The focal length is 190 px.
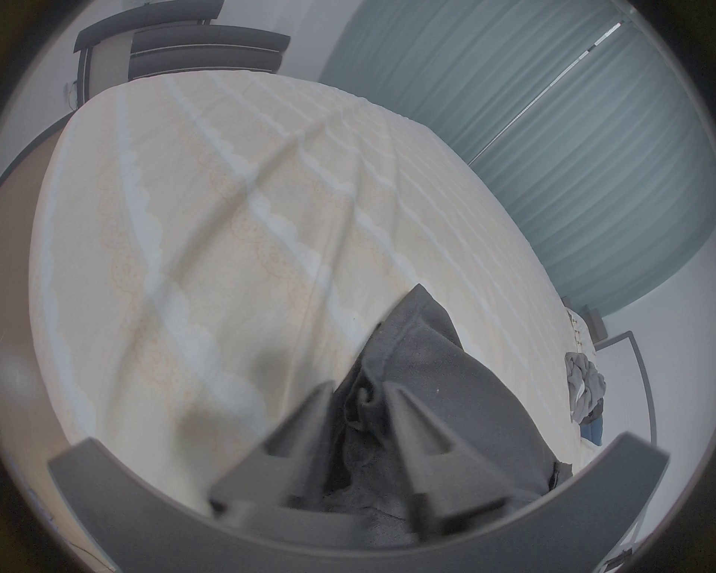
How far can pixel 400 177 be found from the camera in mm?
241

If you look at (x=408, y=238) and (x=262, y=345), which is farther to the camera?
(x=408, y=238)

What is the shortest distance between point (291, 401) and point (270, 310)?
0.04 meters

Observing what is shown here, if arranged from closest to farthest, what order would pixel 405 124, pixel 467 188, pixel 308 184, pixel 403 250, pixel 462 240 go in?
pixel 308 184, pixel 403 250, pixel 462 240, pixel 467 188, pixel 405 124

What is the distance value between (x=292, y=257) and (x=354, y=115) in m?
0.38

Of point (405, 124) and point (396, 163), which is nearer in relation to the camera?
point (396, 163)

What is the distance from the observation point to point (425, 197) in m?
0.25

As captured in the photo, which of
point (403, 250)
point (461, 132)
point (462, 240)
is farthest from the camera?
point (461, 132)

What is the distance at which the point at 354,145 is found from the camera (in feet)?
0.71

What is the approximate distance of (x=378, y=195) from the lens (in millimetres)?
184

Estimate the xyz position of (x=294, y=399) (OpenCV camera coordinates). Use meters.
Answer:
(-0.028, 0.051, 0.078)

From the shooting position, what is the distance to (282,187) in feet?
0.42

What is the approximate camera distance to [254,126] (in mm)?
145

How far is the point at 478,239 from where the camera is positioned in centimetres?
30.1

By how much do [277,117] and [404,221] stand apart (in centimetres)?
19.4

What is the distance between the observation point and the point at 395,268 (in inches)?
6.08

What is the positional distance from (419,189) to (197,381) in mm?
308

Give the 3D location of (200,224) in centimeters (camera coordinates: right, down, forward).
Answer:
(-8.6, -3.5, 8.6)

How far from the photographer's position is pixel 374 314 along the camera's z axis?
125mm

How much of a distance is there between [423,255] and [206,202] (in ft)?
0.59

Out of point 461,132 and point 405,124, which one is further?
point 461,132

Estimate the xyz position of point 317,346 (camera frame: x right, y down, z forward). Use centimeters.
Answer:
(-2.0, 3.0, 9.5)

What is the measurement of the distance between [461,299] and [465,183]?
52.6 cm
